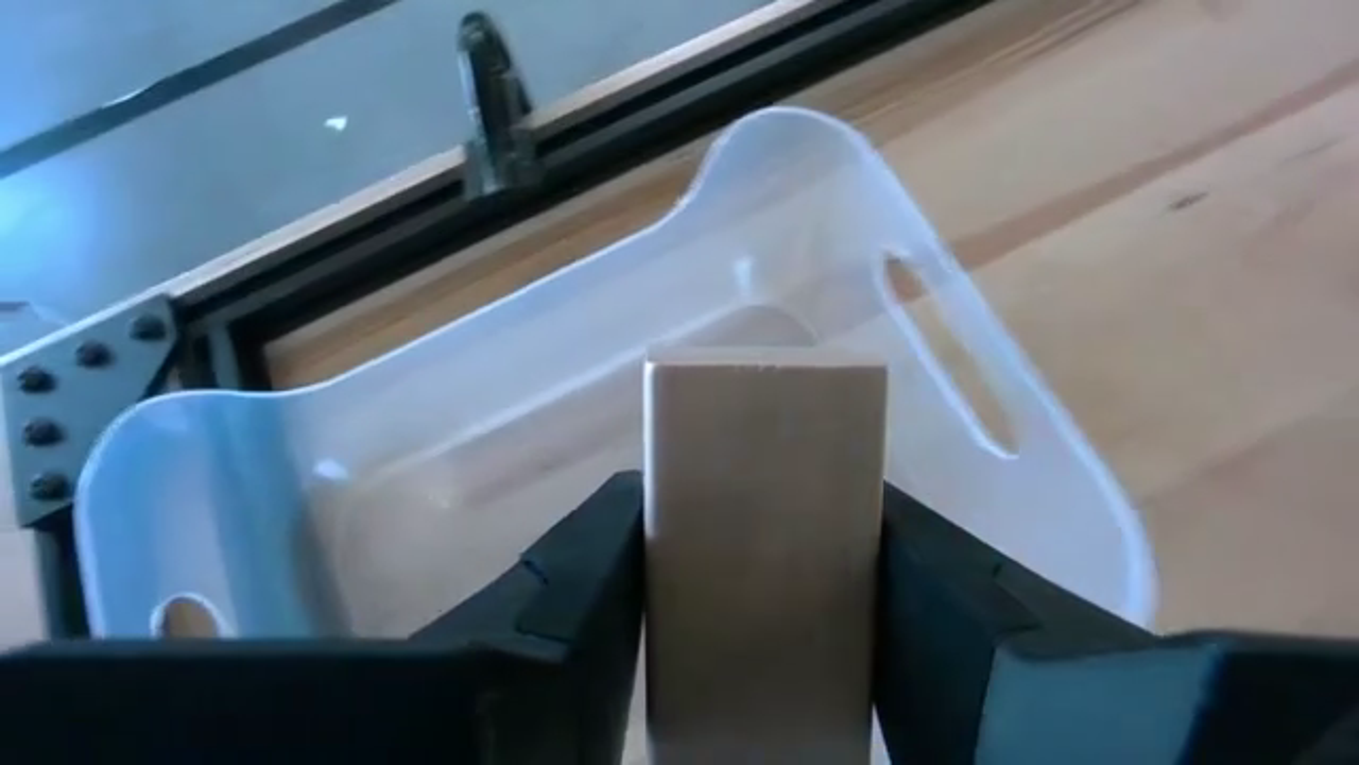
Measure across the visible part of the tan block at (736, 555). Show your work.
True size ≈ 2.8 cm
Edge pixels: (646, 555), (878, 555)
Size in the image = 878 − 646 = 232 px
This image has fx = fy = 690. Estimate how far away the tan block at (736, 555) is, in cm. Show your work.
Depth = focal length × true size / size in the image = 690 × 2.8 / 232 = 8.3 cm
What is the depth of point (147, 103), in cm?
150.6
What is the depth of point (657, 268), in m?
0.247
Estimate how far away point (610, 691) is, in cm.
7.9
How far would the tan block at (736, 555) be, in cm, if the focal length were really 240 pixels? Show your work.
Depth = focal length × true size / size in the image = 240 × 2.8 / 232 = 2.9 cm
